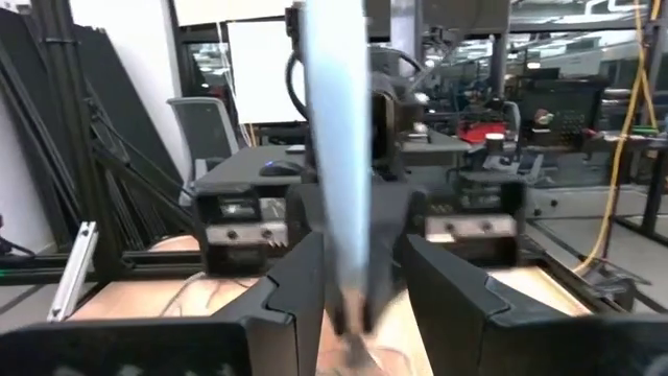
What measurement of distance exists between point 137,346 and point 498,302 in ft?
0.192

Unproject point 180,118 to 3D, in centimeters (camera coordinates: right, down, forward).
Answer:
(-101.2, -43.2, 210.9)

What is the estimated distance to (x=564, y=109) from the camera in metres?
1.949

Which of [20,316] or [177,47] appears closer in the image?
[20,316]

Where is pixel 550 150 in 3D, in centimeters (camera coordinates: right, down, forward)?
(126.3, -21.9, 201.7)

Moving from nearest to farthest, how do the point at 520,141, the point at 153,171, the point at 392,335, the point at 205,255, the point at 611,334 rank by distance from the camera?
the point at 611,334 < the point at 205,255 < the point at 392,335 < the point at 153,171 < the point at 520,141

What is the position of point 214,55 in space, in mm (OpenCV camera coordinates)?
(-1250, -1298, 3312)

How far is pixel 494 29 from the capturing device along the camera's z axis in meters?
3.143

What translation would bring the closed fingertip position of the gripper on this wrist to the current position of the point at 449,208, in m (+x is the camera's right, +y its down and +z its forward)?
(0.050, -0.007, 0.079)

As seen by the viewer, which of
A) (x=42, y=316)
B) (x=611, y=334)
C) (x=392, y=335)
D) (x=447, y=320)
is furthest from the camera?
(x=42, y=316)

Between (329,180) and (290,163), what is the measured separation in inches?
37.06

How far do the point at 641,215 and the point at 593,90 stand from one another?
5.149 ft

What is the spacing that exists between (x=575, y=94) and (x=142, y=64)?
3.330 m

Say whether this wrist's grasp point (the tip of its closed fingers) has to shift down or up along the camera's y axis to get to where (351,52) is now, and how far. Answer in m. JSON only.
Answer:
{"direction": "up", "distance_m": 0.052}

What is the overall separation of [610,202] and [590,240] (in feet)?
1.824

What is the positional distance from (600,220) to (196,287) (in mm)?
3392

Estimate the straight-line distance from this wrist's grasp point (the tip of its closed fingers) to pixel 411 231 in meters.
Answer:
0.064

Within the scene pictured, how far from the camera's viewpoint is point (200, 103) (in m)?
1.953

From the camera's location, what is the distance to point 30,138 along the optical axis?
84.51 inches

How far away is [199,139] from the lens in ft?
6.885

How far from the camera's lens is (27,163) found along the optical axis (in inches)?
89.34

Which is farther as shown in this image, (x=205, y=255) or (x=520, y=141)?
(x=520, y=141)

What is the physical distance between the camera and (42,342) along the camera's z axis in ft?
0.108

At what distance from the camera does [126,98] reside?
274.6 centimetres

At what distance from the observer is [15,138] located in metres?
2.193

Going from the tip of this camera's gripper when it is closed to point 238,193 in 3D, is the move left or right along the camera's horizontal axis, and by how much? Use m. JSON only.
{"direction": "left", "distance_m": 0.070}

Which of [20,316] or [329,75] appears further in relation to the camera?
[20,316]
